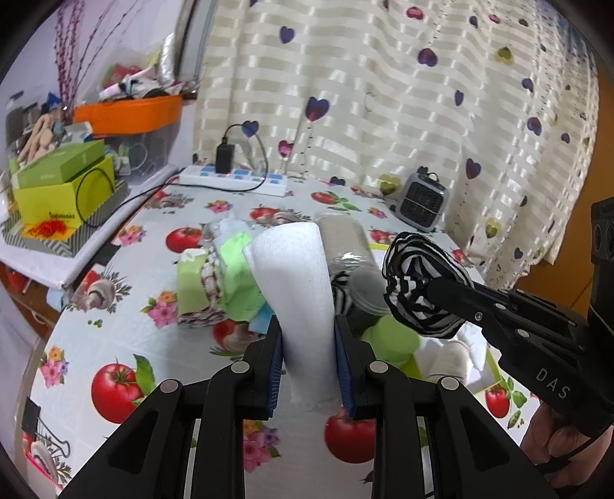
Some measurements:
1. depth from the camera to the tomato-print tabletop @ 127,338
approx. 198 millimeters
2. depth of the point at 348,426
approx. 190 millimeters
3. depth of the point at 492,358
approx. 243 millimeters
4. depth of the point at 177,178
approx. 500 millimeters
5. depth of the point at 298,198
approx. 536 millimeters
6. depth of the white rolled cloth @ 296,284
approx. 113 millimeters
